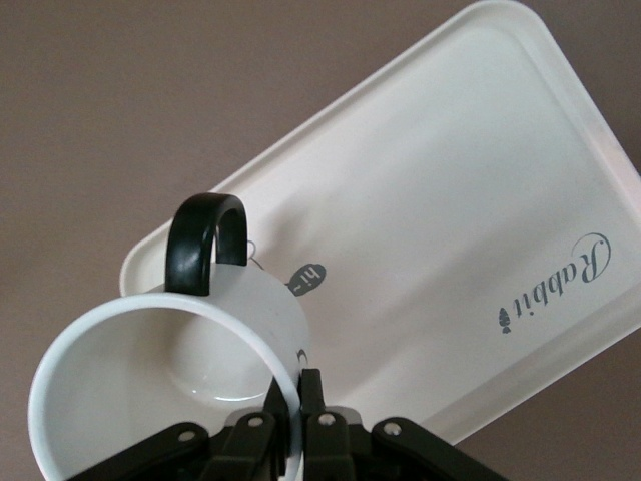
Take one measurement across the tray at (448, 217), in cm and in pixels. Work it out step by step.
Actual size ≈ 22.8 cm
Edges: (355, 87), (545, 385)
Size in pixels = sqrt((545 - 355)^2 + (385 - 87)^2) = 353 px
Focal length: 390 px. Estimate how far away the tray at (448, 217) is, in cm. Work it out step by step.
Distance from the camera = focal length * actual size / size in pixels = 390 * 22.8 / 353 = 25.2 cm
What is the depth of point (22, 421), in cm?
26.7
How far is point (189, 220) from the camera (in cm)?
13.8
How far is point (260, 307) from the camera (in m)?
0.15
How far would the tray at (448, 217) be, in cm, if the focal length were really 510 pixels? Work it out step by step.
Distance from the camera = focal length * actual size / size in pixels = 510 * 22.8 / 353 = 32.9 cm
